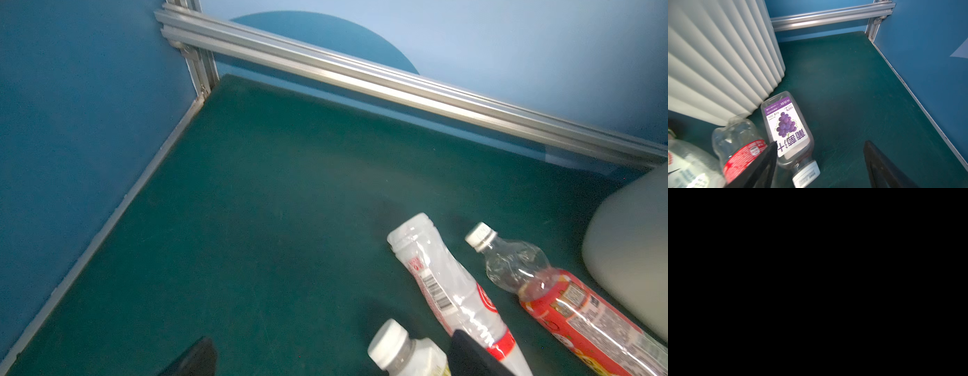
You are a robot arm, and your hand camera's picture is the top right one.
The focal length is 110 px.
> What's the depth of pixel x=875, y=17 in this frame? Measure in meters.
0.370 meters
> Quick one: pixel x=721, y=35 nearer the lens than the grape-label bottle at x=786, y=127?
Yes
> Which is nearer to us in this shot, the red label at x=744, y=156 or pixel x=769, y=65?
The red label at x=744, y=156
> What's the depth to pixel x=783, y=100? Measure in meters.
0.222 meters
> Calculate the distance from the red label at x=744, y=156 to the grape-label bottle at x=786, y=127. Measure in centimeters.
6.8 centimeters
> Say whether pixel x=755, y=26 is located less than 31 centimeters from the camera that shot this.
Yes
